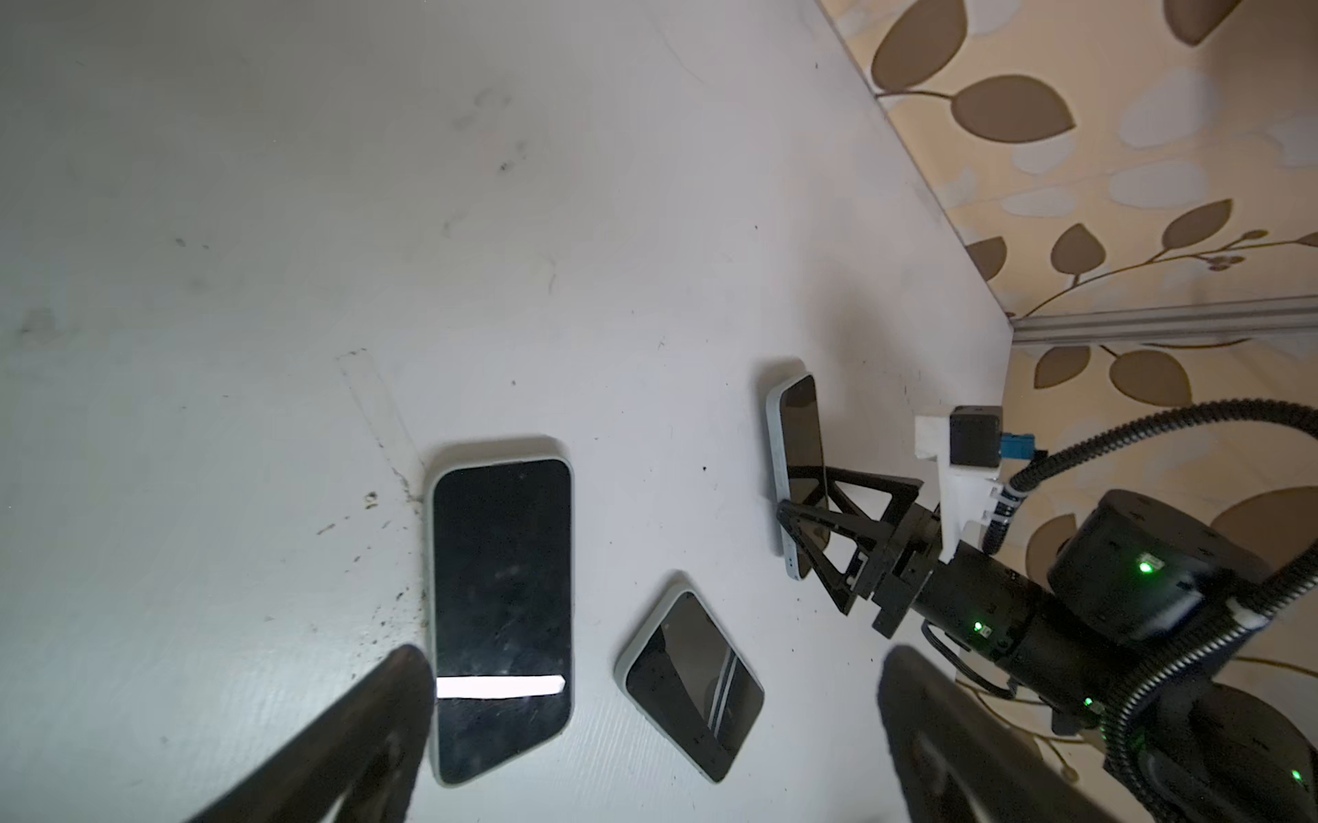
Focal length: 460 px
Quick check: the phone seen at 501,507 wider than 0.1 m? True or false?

false

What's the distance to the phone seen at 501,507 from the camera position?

0.229 m

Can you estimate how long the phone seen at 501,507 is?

0.147 m

